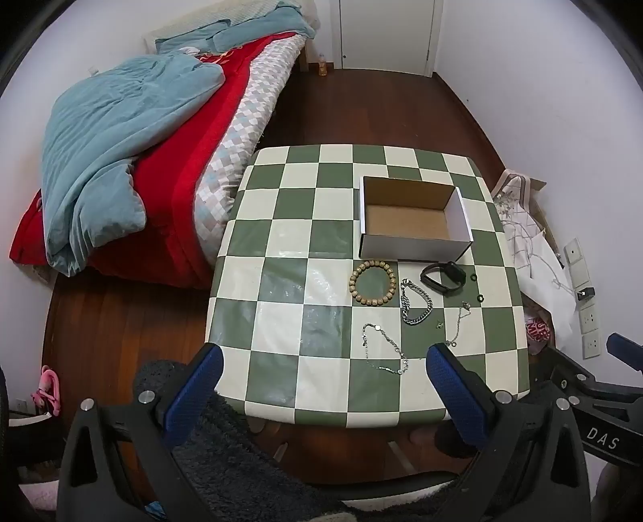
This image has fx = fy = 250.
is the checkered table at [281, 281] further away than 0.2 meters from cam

Yes

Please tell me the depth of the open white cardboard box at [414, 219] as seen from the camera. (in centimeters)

Approximately 43.9 centimeters.

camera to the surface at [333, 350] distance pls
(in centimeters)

The surface at [333, 350] sits about 35.2 centimeters away.

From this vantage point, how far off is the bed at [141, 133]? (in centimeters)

It's 45.5 centimeters away.

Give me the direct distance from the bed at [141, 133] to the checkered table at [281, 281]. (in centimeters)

Estimated: 59.2 centimeters.

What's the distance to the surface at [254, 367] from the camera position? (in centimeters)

About 34.5 centimeters from the camera.

